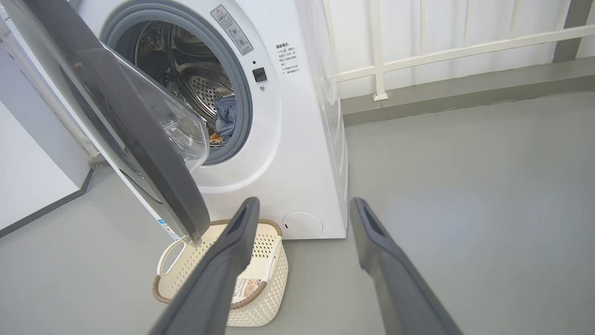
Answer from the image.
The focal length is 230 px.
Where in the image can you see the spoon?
not visible
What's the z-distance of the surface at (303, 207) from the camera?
approximately 530 millimetres
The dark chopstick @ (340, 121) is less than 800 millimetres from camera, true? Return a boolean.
not in view
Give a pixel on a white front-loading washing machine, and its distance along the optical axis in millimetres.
(302, 139), 426 millimetres
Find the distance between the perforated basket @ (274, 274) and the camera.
approximately 438 millimetres
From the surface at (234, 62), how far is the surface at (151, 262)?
approximately 694 millimetres
